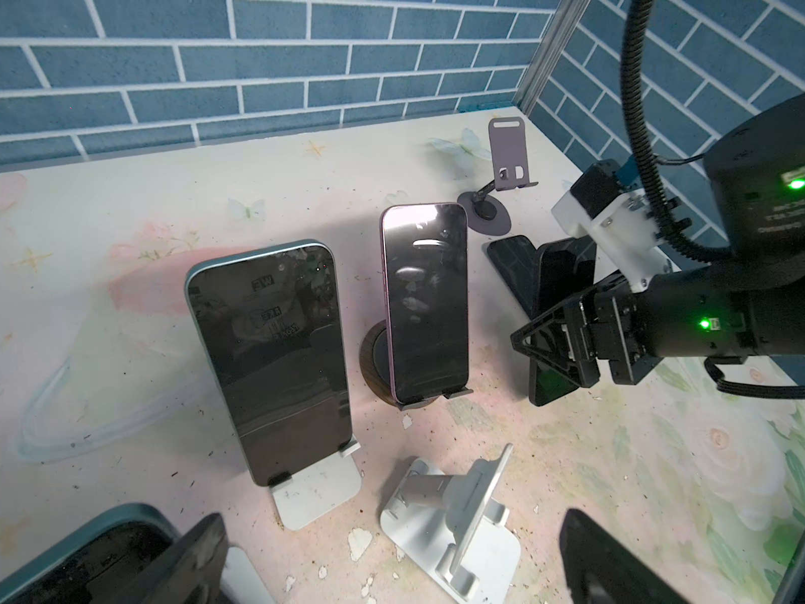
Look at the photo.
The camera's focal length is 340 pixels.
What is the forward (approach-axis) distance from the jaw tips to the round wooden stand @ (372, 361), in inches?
roughly 8.4 inches
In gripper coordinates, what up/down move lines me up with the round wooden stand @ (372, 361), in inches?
down 3.5 inches
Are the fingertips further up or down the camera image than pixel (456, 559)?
up
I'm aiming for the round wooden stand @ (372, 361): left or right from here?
left
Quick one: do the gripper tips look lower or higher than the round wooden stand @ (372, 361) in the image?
lower
